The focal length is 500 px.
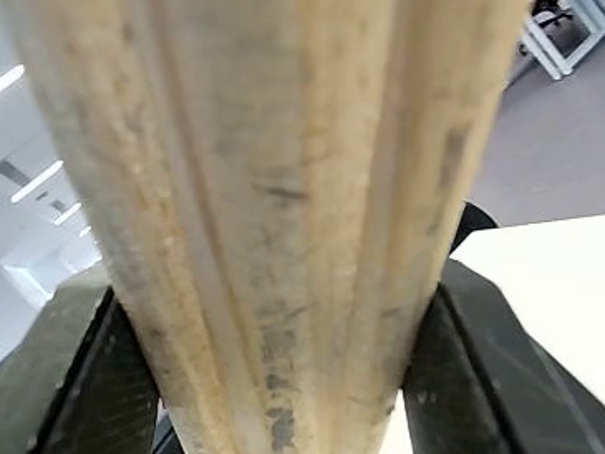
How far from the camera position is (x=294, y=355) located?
7.2 cm

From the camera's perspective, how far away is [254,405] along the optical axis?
3.17 inches

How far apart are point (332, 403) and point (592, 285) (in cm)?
45.7

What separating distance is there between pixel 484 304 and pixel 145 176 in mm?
49

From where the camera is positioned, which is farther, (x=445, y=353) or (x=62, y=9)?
(x=445, y=353)

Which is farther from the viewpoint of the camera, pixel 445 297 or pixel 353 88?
pixel 445 297

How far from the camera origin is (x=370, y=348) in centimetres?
7.5

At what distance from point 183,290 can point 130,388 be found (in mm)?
20

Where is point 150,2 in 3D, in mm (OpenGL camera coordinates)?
(-13, 19, -42)

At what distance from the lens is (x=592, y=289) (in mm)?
457

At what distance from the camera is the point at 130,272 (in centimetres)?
6.2

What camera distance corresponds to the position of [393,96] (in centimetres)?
5.1

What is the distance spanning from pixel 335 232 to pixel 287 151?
0.013 metres

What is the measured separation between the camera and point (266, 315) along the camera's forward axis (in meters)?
0.066

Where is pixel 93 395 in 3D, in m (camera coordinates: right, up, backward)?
(-0.026, -0.021, -0.061)

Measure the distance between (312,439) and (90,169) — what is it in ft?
0.206

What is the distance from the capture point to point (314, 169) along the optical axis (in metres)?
0.053

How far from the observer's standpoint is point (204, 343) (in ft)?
0.236

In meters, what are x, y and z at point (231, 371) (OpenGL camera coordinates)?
(-0.011, -0.022, -0.076)

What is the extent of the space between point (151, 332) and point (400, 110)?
45mm
